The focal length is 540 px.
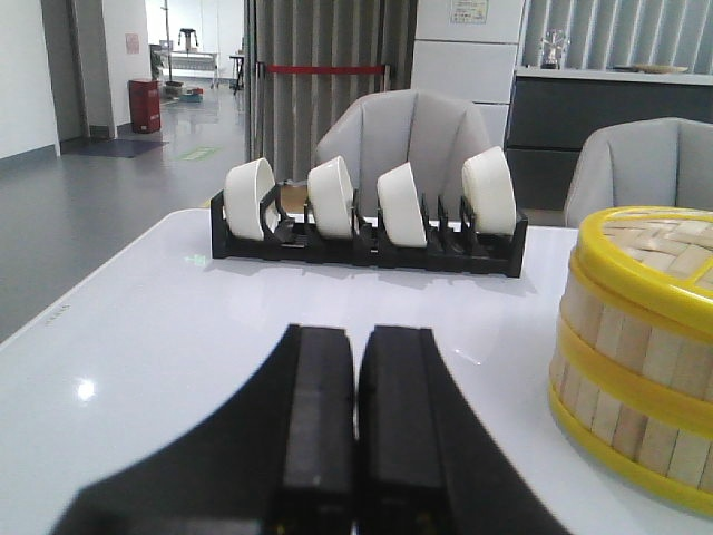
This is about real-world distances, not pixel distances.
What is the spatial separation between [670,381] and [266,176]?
0.558 meters

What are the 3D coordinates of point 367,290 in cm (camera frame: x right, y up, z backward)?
(1.2, -5.6, -64.9)

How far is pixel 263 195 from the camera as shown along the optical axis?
732 millimetres

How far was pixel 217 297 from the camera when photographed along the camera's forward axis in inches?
24.17

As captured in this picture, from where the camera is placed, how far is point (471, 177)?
70.6 cm

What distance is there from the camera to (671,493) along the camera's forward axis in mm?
352

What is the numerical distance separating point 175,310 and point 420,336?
514 millimetres

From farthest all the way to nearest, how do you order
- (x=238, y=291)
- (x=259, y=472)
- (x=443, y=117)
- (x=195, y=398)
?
(x=443, y=117) → (x=238, y=291) → (x=195, y=398) → (x=259, y=472)

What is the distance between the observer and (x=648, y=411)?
13.93 inches

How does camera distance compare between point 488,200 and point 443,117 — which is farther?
point 443,117

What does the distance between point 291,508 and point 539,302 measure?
0.612 meters

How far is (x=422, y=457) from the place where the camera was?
0.077 metres

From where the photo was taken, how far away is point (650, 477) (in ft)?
1.178

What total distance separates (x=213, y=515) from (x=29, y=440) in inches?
15.76

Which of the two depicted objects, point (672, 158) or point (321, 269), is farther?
point (672, 158)

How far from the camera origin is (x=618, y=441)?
374mm

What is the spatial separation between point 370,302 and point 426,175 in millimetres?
981

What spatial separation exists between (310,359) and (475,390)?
39.5 centimetres

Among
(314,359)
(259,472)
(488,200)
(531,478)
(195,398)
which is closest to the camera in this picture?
(259,472)

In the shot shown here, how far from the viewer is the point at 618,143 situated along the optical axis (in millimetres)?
1070

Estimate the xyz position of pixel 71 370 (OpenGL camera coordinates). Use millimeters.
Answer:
(-242, -108, -468)

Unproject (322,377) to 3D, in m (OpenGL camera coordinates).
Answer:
(-0.006, -0.023, -0.094)

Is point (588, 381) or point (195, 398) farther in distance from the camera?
point (195, 398)
